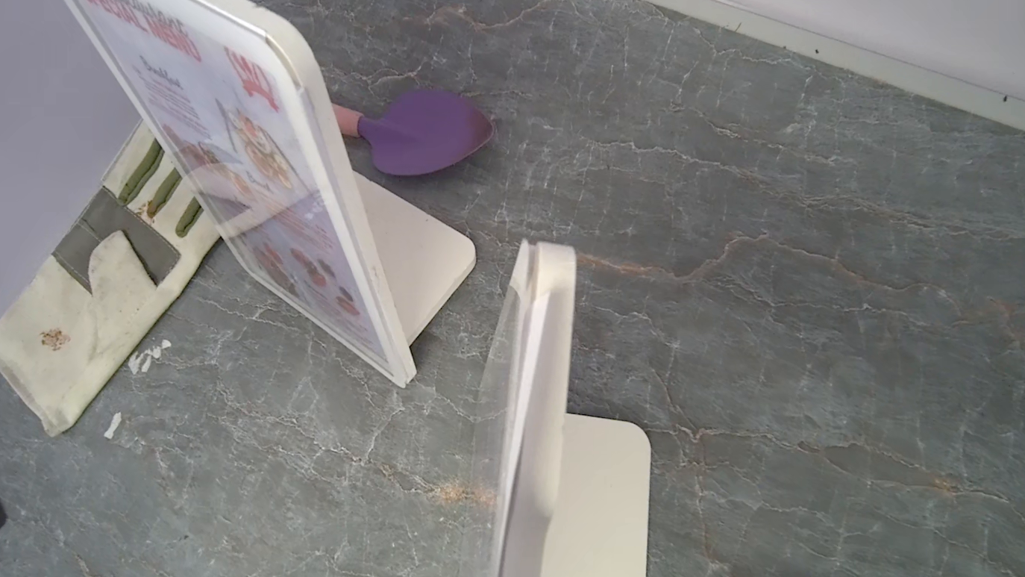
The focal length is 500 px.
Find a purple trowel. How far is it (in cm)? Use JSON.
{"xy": [430, 132], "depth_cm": 37.6}
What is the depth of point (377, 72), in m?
0.41
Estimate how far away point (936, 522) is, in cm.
26.3
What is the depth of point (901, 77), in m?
0.32
